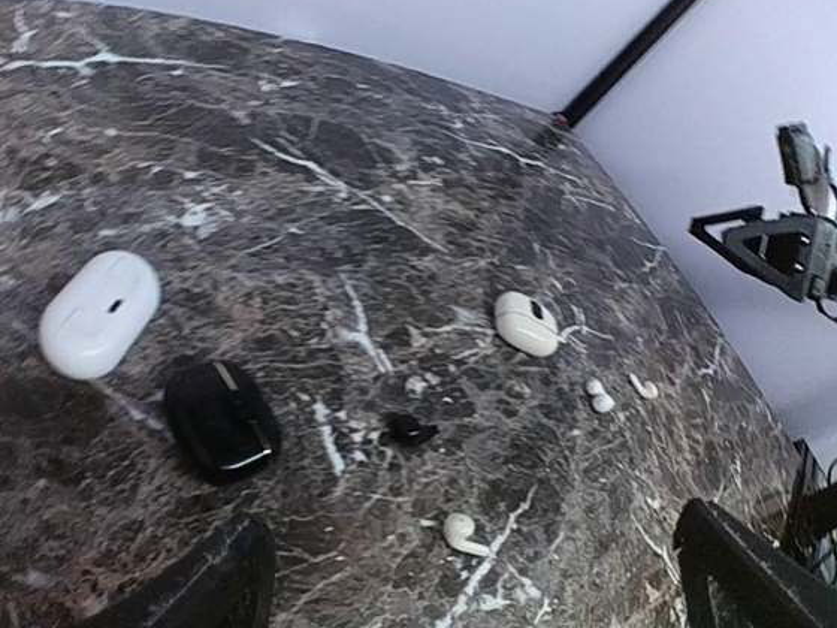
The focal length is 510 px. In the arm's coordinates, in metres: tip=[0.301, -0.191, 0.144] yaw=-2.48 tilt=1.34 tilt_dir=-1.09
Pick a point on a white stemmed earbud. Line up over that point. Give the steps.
White stemmed earbud: pixel (603, 402)
Where the gripper would land: (273, 614)
Gap right in the picture ~ 0.217 m
Gap up in the picture ~ 0.188 m
Picture right, in the arm's axes = (cos(yaw), sin(yaw)) = (cos(-2.48), sin(-2.48)) = (-0.789, -0.614)
Picture up, in the arm's axes = (-sin(yaw), cos(yaw)) = (0.614, -0.789)
Move = gap right * picture right + gap up * picture up = 0.217 * (-0.789, -0.614) + 0.188 * (0.614, -0.789) = (-0.056, -0.282) m
Goal = tip + move = (0.301, -0.191) + (-0.056, -0.282) = (0.245, -0.473) m
Length of the move = sqrt((-0.056)**2 + (-0.282)**2) = 0.288 m
Lined up before the move (within 0.02 m)? 0.288 >= 0.02, so no
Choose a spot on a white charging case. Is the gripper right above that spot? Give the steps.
White charging case: pixel (94, 320)
Where the gripper would land: (273, 614)
Gap right in the picture ~ -0.109 m
Gap up in the picture ~ 0.081 m
Picture right, in the arm's axes = (cos(yaw), sin(yaw)) = (cos(-2.48), sin(-2.48)) = (-0.789, -0.614)
Picture up, in the arm's axes = (-sin(yaw), cos(yaw)) = (0.614, -0.789)
Move = gap right * picture right + gap up * picture up = -0.109 * (-0.789, -0.614) + 0.081 * (0.614, -0.789) = (0.136, 0.003) m
Goal = tip + move = (0.301, -0.191) + (0.136, 0.003) = (0.437, -0.188) m
Length of the move = sqrt(0.136**2 + 0.003**2) = 0.136 m
Lined up (within 0.02 m)? 0.136 >= 0.02, so no
